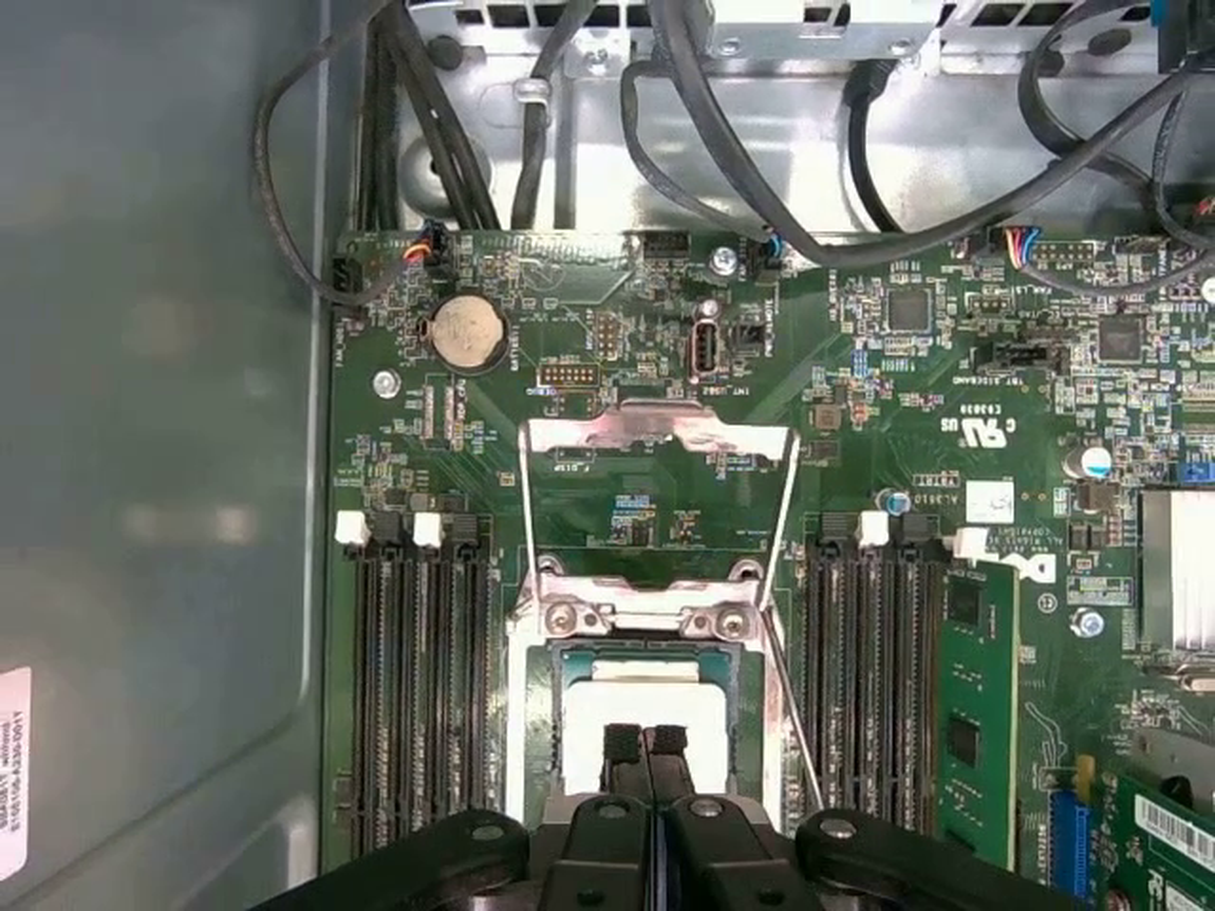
The round silver battery, as compared with the cpu cover at (654,437), is found further to the left in the image.
The photo shows the round silver battery, relative to the green motherboard at (895,410), on the left.
